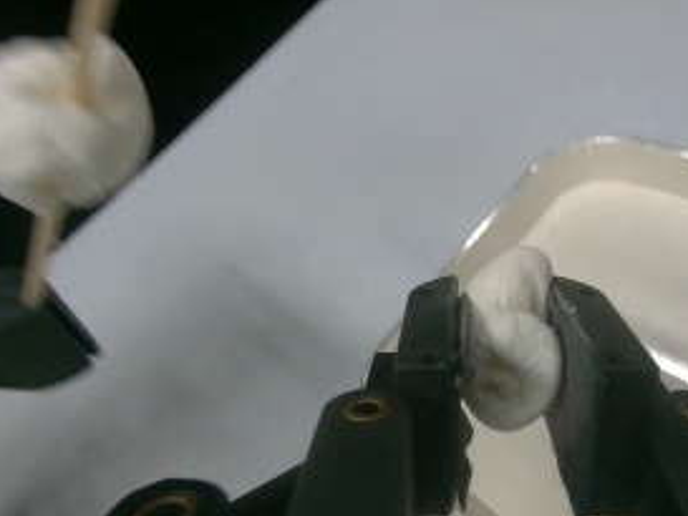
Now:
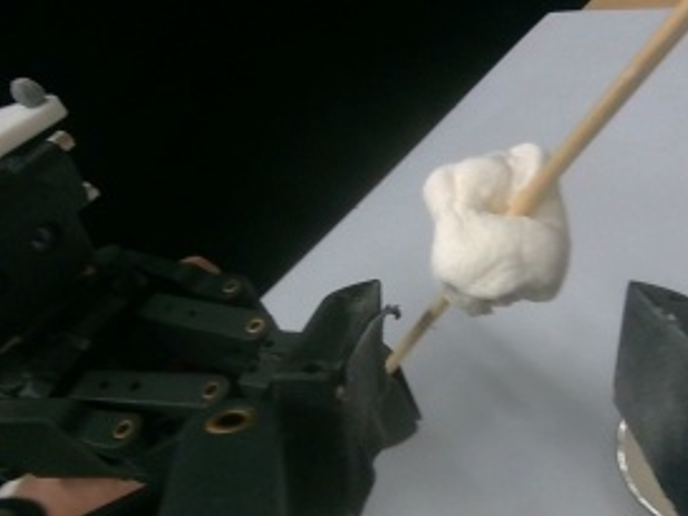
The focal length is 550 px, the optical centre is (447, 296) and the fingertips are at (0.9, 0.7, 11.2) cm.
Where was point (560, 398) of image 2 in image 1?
[322, 347]
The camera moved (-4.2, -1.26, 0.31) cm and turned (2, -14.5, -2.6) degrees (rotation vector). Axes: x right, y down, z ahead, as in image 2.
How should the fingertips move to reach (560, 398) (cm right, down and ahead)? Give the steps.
Same point in image 1: (322, 347)
Lens distortion: small
Corrected for the turn = (322, 347) rotated by (-2, 14.5, 2.6) degrees = (461, 363)
Shift in x = 461 - 560 = -99 px
Pixels from centre = 461 - 447 = 14 px
Depth = (focal length · move right - pixels from centre · move ahead) / shift = (550 · (-4.2) - 14 · 0.31) / (-99) = (-2310 - 4.34) / (-99) = -2314.34 / (-99) = 23.4 cm
Right of the camera = (x - centre x) · depth / focal length = (560 - 447) · 23.4 / 550 = 4.8 cm
Down from the camera = (y - centre y) · depth / focal length = (398 - 296) · 23.4 / 550 = 4.3 cm
Offset = (right, down, depth) - fingertips = (4.8, 4.3, 23.4) - (0.9, 0.7, 11.2) = (3.9, 3.6, 12.2) cm
Is that point where the fingertips would close? no
